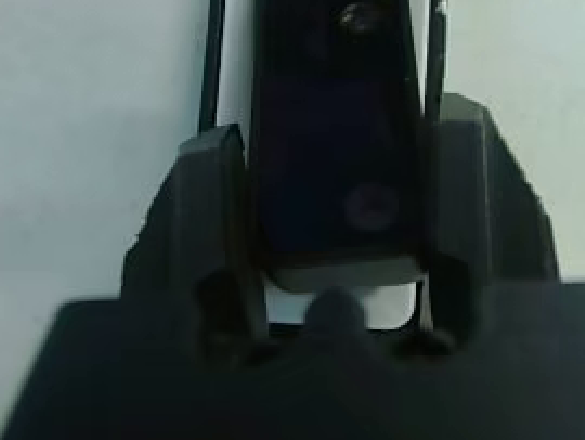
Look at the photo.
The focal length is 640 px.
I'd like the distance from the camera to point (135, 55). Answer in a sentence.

The distance between the lens and point (135, 55) is 6.0 inches.

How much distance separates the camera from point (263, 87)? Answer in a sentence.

The camera sees point (263, 87) at a depth of 4.5 inches.

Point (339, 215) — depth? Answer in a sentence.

Point (339, 215) sits 4.0 inches from the camera.

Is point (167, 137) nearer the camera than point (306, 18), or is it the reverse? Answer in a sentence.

Of the two, point (167, 137) and point (306, 18), the one nearest the camera is point (306, 18).

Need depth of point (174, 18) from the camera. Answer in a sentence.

Relative to the camera, point (174, 18) sits at a depth of 6.0 inches.

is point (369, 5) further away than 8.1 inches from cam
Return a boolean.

false

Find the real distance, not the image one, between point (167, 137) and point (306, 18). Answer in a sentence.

The direct distance between point (167, 137) and point (306, 18) works out to 2.0 inches.

